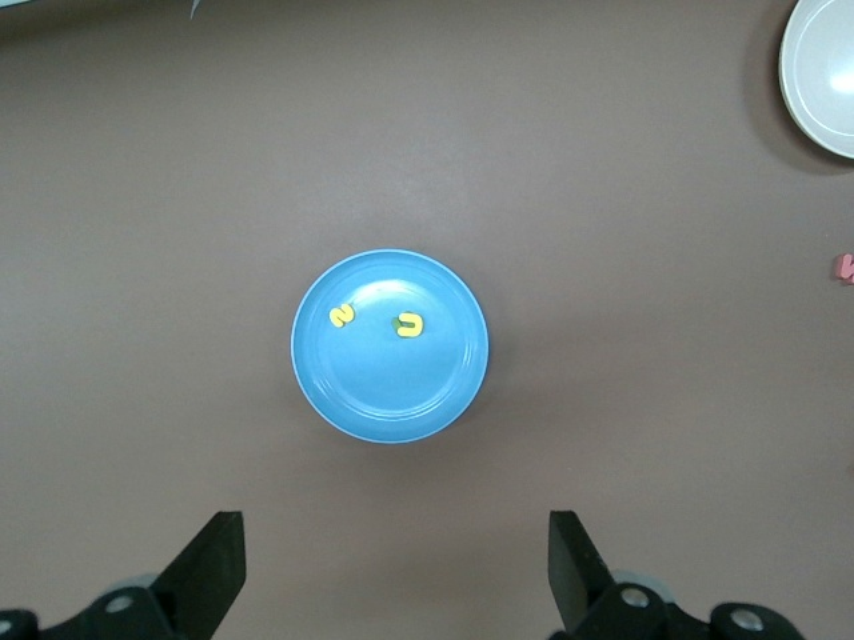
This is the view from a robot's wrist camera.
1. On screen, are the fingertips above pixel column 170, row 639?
yes
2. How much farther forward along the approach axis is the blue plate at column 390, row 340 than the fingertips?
0.375 meters
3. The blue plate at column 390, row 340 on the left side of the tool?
yes
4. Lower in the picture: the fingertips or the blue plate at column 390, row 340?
the fingertips
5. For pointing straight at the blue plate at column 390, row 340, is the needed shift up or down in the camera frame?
up
